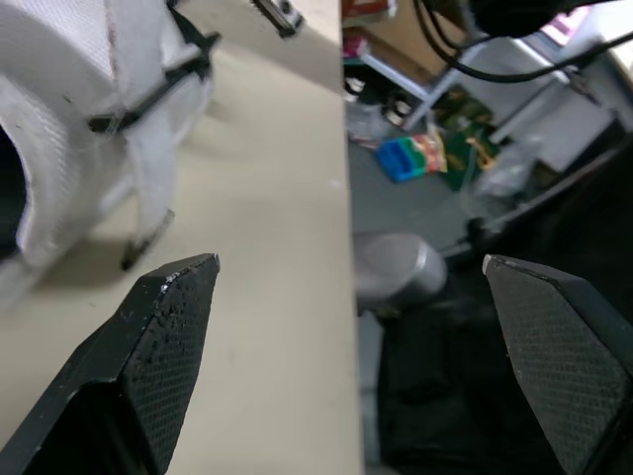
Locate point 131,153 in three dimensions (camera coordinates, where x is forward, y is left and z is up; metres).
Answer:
(0.116, 0.056, 0.025)

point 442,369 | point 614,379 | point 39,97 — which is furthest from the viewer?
point 442,369

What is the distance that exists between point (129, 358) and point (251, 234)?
129 mm

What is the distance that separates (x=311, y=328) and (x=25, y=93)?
0.440 feet

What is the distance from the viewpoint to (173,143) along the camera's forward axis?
0.136 m

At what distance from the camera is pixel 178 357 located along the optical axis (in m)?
0.075

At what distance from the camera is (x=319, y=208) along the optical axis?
0.732 ft

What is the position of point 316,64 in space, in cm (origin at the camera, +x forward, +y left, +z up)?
(29.9, 0.1, 13.2)

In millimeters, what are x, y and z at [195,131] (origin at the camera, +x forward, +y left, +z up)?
(201, 63, 54)

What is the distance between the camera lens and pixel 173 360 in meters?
0.072

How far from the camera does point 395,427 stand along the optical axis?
32.8 centimetres

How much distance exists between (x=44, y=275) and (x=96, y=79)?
0.236 ft

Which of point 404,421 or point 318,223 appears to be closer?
point 318,223

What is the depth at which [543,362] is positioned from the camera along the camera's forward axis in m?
0.078

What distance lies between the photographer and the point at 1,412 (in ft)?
0.358

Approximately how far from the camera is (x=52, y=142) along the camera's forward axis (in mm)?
94

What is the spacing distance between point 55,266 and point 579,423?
153 mm

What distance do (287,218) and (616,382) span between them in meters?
0.162

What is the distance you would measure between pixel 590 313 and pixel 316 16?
0.348 metres

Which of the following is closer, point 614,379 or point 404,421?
point 614,379

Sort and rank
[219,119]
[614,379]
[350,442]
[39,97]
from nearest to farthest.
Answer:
[614,379] < [39,97] < [350,442] < [219,119]

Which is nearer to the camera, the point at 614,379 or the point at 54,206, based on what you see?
the point at 614,379

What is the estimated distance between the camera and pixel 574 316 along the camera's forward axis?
2.73 inches
